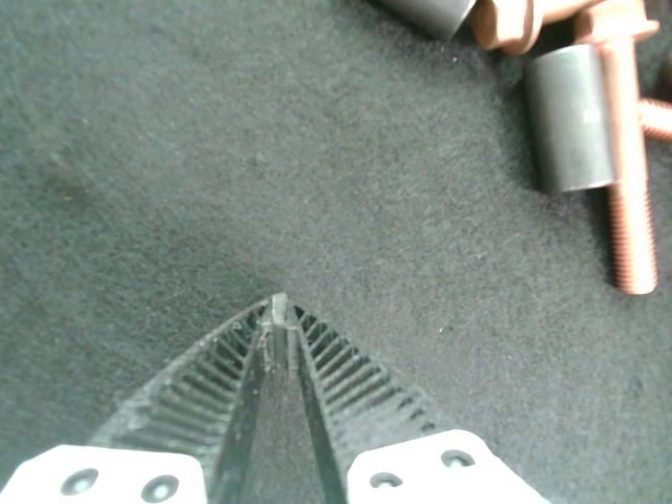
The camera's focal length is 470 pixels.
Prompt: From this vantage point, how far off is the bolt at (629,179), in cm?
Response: Maybe 11.8 centimetres.

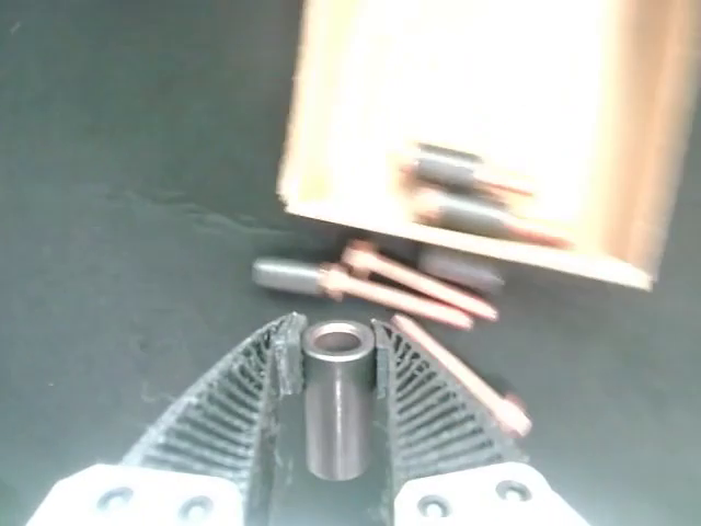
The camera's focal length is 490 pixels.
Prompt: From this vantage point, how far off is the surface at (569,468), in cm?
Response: Maybe 25.6 centimetres.

